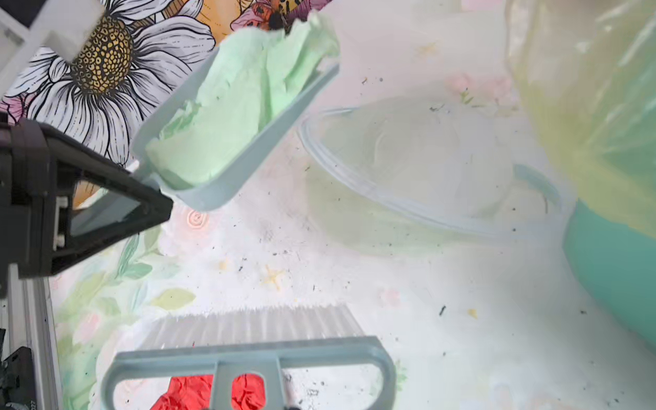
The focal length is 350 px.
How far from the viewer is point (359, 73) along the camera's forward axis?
1.600ft

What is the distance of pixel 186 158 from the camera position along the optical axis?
0.689ft

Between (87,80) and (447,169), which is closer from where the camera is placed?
(447,169)

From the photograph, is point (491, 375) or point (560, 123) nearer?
point (560, 123)

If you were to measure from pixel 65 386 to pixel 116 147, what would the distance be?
0.344m

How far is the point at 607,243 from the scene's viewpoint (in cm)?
25.0

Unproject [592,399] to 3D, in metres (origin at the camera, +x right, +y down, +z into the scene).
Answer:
(0.170, 0.122, 0.270)

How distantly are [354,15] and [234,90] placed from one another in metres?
0.396

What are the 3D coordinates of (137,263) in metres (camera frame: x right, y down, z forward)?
(-0.246, 0.070, 0.411)

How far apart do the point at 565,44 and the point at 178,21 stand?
50.8 cm

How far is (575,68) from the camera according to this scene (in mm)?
126

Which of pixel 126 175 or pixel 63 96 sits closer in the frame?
pixel 126 175

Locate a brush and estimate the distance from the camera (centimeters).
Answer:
(247, 358), 11.2 centimeters

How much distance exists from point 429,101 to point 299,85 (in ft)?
0.852

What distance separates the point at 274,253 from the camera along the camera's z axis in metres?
0.376

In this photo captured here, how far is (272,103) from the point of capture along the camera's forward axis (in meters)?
0.211

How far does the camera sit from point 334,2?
585mm

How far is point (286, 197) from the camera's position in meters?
0.411
